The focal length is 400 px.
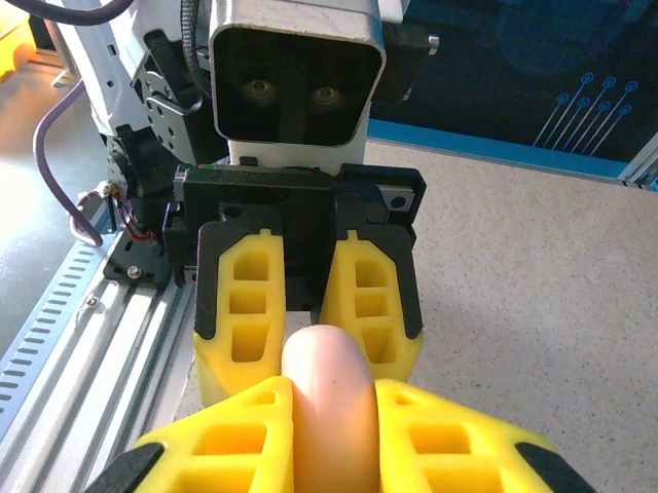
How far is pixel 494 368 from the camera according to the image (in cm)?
43.9

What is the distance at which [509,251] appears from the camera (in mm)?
553

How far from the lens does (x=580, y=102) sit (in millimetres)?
671

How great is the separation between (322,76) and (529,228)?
1.867 feet

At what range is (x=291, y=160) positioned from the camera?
0.154m

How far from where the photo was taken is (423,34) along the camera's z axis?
11.2 centimetres

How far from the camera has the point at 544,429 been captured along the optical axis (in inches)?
15.89

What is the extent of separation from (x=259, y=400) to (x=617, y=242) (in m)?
0.681

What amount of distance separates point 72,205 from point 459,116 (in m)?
0.615

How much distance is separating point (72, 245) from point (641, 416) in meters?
0.659

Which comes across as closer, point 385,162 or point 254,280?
point 254,280

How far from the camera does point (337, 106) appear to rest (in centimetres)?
11.1

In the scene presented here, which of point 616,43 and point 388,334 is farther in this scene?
point 616,43

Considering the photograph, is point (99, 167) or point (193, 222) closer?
point (193, 222)

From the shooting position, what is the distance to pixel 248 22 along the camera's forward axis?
0.086 m

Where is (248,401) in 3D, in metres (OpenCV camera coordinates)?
(-0.016, 0.029, 0.078)

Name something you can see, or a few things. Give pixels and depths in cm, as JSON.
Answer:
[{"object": "case", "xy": [327, 401], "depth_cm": 8.4}]

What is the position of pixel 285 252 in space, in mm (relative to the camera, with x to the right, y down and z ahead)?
(-18, 1, 158)
